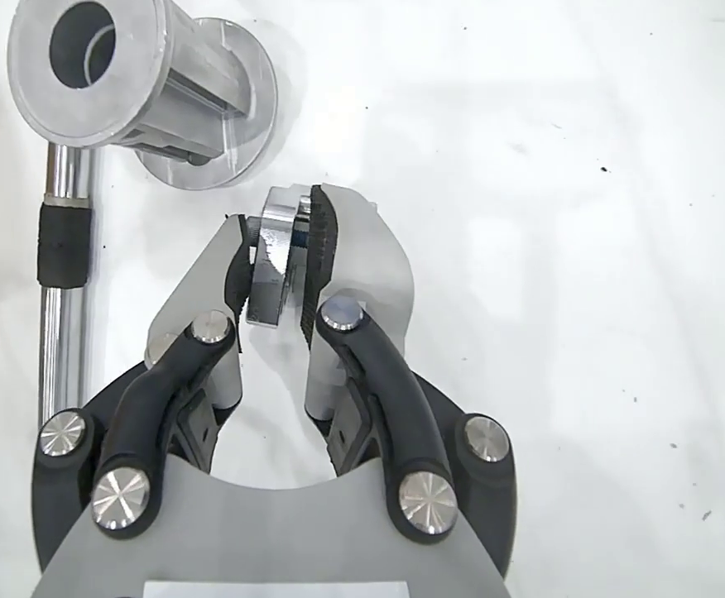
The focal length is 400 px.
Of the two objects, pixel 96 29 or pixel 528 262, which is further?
pixel 528 262

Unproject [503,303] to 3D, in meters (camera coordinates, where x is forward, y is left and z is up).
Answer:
(0.132, -0.042, -0.002)

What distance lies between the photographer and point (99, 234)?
0.14m

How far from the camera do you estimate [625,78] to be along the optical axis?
114 millimetres

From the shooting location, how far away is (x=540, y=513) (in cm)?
14.4

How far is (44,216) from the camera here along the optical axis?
13.0cm

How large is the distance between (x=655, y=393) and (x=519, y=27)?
0.384 ft

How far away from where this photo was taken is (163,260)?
0.470ft

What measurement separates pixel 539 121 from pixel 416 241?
0.05 meters

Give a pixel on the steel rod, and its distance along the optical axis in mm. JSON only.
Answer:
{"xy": [63, 322], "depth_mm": 144}

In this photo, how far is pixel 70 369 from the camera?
0.15 metres

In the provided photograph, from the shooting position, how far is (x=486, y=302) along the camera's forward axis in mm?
132

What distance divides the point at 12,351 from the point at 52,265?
0.205ft

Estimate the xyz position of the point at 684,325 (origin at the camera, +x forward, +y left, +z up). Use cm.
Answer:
(12.7, -9.3, -0.8)

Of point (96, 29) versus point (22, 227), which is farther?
point (22, 227)

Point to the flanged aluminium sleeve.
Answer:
[115, 79]

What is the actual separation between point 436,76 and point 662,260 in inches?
3.39

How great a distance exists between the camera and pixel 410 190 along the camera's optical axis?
5.02 inches
